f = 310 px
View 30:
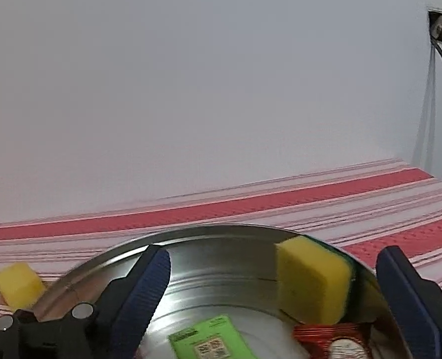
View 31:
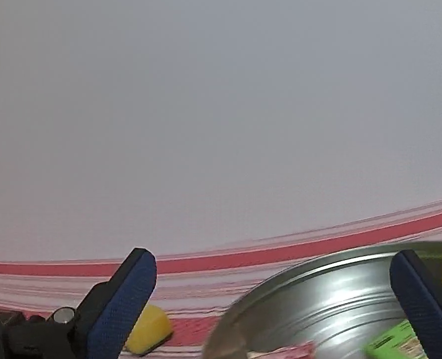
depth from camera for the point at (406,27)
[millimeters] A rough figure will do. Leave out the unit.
446

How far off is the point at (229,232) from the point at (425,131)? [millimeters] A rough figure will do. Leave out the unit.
413

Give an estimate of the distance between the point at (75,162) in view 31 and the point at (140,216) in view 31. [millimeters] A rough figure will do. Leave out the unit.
153

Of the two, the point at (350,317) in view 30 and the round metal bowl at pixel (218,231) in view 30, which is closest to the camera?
point at (350,317) in view 30

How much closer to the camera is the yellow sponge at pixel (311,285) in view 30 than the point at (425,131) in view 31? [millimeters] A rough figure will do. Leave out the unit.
282

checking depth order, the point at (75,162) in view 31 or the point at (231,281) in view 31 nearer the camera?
point at (231,281) in view 31

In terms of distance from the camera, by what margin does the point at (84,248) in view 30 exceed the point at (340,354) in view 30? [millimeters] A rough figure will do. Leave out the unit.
248

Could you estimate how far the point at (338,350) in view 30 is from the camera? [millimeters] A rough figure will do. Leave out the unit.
164

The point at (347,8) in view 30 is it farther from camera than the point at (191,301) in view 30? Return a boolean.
true

